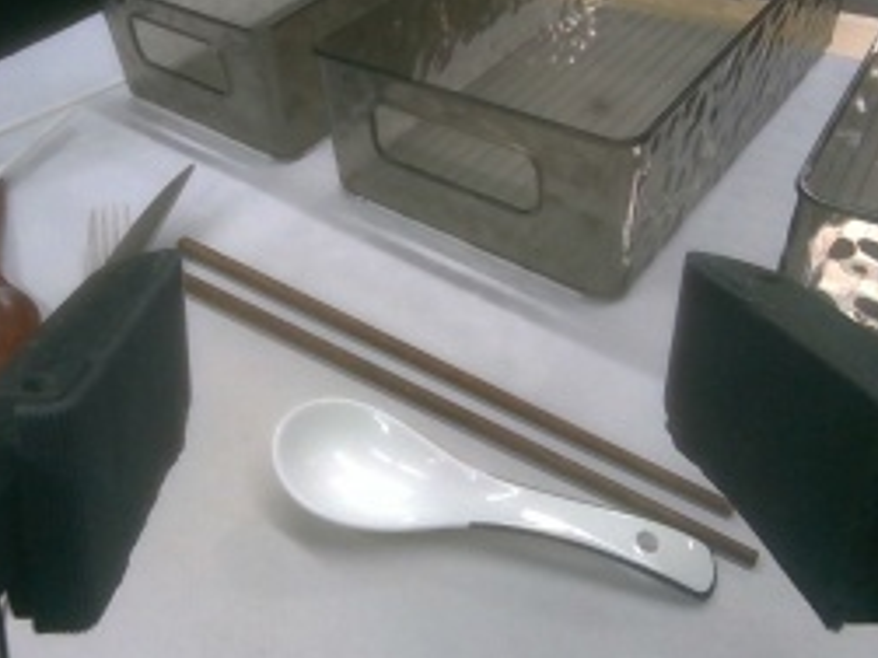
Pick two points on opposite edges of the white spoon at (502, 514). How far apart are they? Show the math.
Physical span ≈ 13.5 cm
Endpoints: (274, 438), (712, 584)
Span in the image = sqrt((712 - 274)^2 + (584 - 438)^2) = 462 px
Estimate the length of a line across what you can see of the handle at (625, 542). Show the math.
Physical span ≈ 6.4 cm
Endpoints: (492, 498), (715, 572)
Span in the image = sqrt((715 - 492)^2 + (572 - 498)^2) = 235 px
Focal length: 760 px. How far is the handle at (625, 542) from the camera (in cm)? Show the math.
Depth = focal length * physical span / span in the image = 760 * 6.4 / 235 = 20.7 cm
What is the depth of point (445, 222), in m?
0.34
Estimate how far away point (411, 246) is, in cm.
34.1
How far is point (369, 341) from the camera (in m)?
0.30
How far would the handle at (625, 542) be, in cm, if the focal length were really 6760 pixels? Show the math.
Depth = focal length * physical span / span in the image = 6760 * 6.4 / 235 = 184.1 cm
